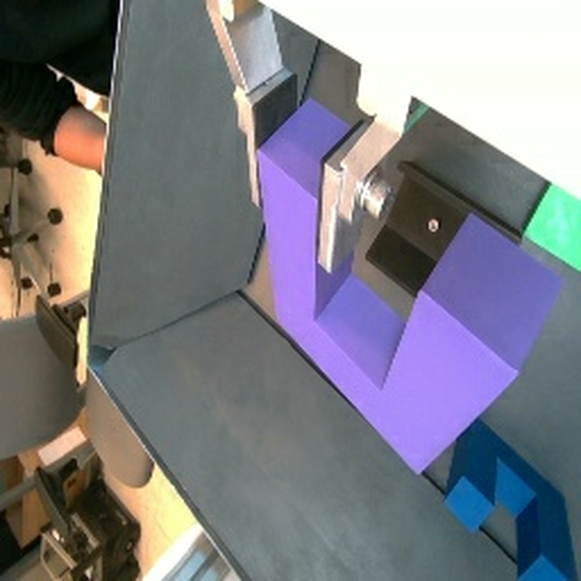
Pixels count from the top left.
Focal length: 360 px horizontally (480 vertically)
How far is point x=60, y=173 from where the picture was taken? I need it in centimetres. It's roughly 197.4 centimetres from the lens.
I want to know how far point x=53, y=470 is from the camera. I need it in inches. Its depth is about 54.7 inches.
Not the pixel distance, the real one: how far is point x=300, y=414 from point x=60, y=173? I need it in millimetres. That's roughly 2074 millimetres.
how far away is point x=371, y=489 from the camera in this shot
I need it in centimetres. Maybe 42.5 centimetres.
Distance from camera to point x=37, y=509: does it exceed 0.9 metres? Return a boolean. true
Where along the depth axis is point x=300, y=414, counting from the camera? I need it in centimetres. 46.4 centimetres from the camera.
